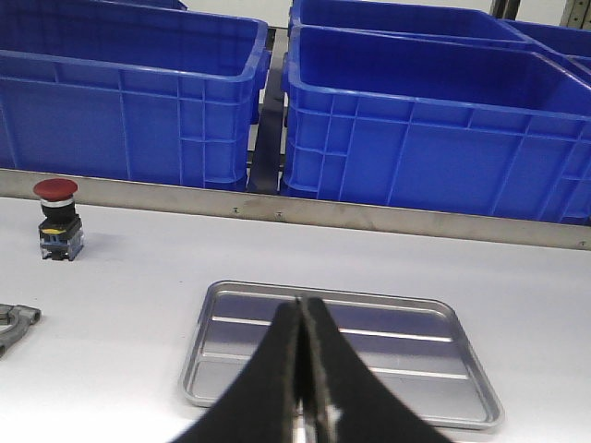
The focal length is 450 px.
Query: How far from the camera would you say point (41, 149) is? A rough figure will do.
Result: 56 cm
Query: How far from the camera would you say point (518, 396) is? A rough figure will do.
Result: 36 cm
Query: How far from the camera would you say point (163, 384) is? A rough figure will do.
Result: 34 cm
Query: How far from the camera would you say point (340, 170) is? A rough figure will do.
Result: 57 cm
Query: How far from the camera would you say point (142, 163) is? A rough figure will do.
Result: 57 cm
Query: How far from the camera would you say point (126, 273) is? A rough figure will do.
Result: 46 cm
